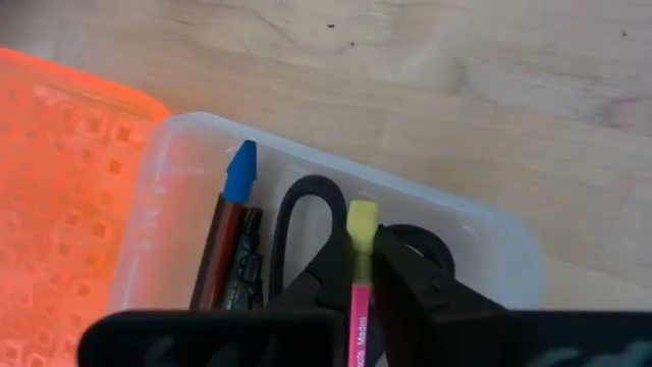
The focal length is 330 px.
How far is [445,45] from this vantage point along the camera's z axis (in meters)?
0.121

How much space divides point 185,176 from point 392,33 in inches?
4.37

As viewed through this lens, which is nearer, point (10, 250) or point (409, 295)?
point (409, 295)

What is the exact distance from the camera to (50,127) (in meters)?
0.183

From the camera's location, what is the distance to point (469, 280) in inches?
4.65

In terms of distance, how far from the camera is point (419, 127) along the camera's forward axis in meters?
0.124

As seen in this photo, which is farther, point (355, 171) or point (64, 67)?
point (64, 67)

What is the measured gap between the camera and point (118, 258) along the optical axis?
166 mm

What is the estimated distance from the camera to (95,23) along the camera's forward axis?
178 mm

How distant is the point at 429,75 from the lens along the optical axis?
12.3 centimetres

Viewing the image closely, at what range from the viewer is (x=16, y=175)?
19.0cm

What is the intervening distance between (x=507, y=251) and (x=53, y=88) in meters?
0.236

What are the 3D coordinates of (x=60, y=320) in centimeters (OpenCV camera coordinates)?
(-14.8, 7.5, 18.2)

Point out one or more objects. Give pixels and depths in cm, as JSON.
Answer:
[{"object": "yellow eraser", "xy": [361, 249], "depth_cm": 9.8}, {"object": "blue cap", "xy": [241, 174], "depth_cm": 13.5}]

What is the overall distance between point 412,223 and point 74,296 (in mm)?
183

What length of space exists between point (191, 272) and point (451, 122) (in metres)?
0.132

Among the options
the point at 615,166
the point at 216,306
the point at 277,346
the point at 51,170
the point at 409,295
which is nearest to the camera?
the point at 277,346

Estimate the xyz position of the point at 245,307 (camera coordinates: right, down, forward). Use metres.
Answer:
(-0.034, 0.050, 0.134)
